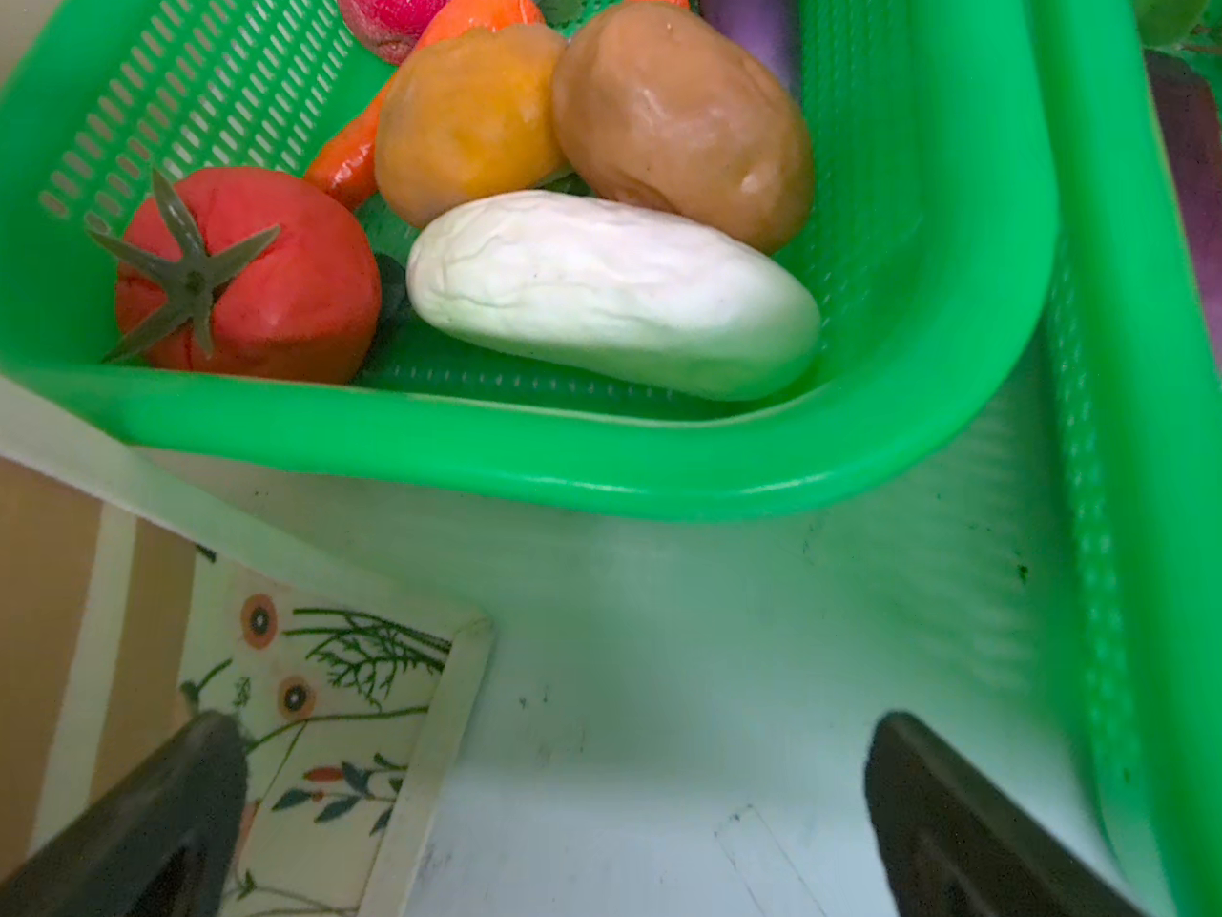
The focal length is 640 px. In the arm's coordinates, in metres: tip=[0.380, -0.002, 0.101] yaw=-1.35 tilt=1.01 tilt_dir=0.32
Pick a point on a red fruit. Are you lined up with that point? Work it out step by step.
Red fruit: at (295, 312)
Going straight down, the gripper lands at: (602, 774)
Error right in the image ≈ -0.077 m
Error up in the image ≈ 0.105 m
Image right, in the arm's axes = (cos(yaw), sin(yaw)) = (cos(-1.35), sin(-1.35)) = (0.219, -0.976)
Image up, in the arm's axes = (-sin(yaw), cos(yaw)) = (0.976, 0.219)
Move = error right * image right + error up * image up = -0.077 * (0.219, -0.976) + 0.105 * (0.976, 0.219) = (0.086, 0.098) m
New position = tip + move = (0.380, -0.002) + (0.086, 0.098) = (0.466, 0.096) m
Distance to move = sqrt(0.086^2 + 0.098^2) = 0.130 m
Lined up (within 0.02 m)? 0.130 >= 0.02, so no
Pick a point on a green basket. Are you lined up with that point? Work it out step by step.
Green basket: at (193, 62)
Going straight down, the gripper lands at: (602, 774)
Error right in the image ≈ -0.133 m
Error up in the image ≈ 0.209 m
Image right, in the arm's axes = (cos(yaw), sin(yaw)) = (cos(-1.35), sin(-1.35)) = (0.219, -0.976)
Image up, in the arm's axes = (-sin(yaw), cos(yaw)) = (0.976, 0.219)
Move = error right * image right + error up * image up = -0.133 * (0.219, -0.976) + 0.209 * (0.976, 0.219) = (0.175, 0.176) m
New position = tip + move = (0.380, -0.002) + (0.175, 0.176) = (0.555, 0.174) m
Distance to move = sqrt(0.175^2 + 0.176^2) = 0.248 m
Lined up (within 0.02 m)? 0.248 >= 0.02, so no
